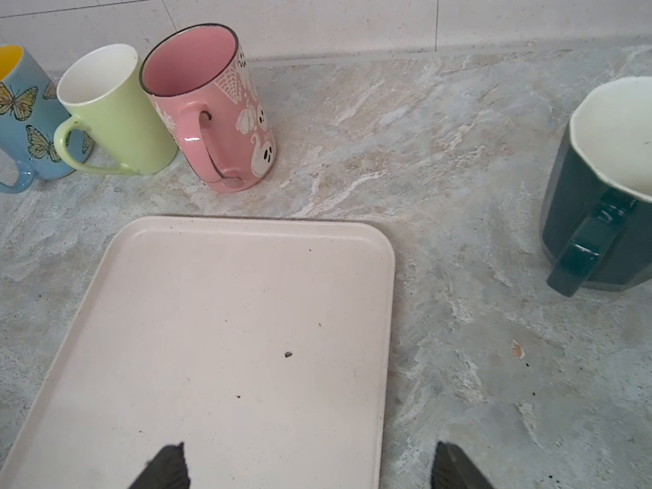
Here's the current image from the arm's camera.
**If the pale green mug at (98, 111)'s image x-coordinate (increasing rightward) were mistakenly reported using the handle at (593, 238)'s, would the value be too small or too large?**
Too large.

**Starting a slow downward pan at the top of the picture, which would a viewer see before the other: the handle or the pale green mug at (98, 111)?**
The pale green mug.

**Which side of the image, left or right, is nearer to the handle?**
Right.

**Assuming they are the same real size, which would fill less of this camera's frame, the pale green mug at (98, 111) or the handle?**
The pale green mug.

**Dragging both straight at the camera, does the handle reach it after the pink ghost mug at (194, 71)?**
No.

